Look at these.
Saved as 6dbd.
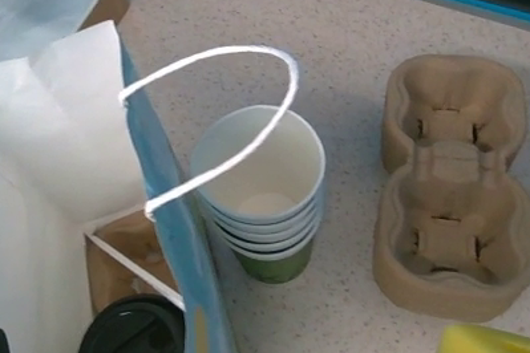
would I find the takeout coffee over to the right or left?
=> Left
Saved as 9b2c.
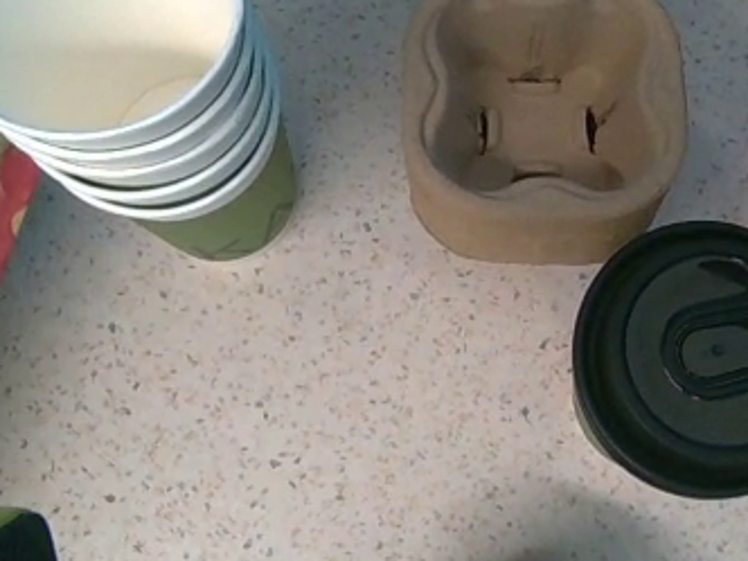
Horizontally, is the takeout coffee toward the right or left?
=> Right
